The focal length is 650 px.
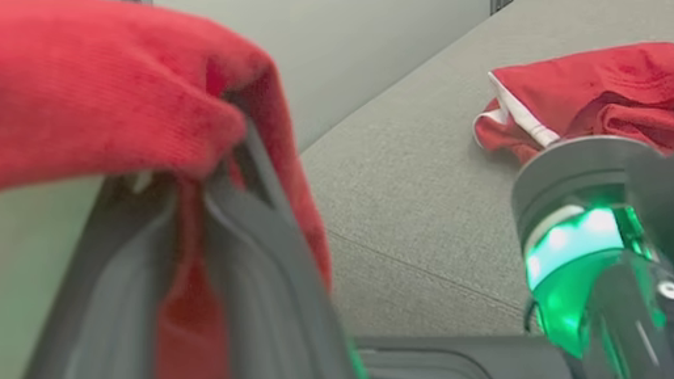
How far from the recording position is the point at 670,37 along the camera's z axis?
0.773 m

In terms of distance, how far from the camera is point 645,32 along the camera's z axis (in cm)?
79.5

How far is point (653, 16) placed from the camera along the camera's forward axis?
842mm

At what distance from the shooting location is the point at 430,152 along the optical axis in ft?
1.959
